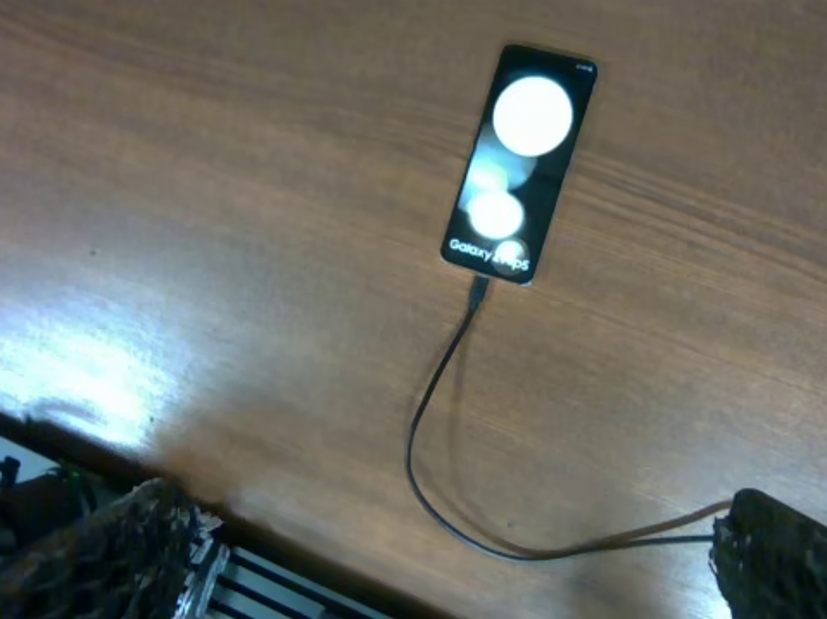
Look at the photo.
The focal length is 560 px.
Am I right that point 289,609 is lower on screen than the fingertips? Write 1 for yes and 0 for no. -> 1.
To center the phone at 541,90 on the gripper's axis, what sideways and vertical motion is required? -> Right by 5.5 cm; up by 4.6 cm.
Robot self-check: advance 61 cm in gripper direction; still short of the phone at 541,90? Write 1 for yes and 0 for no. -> 0
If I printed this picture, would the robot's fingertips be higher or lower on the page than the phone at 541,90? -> Lower.
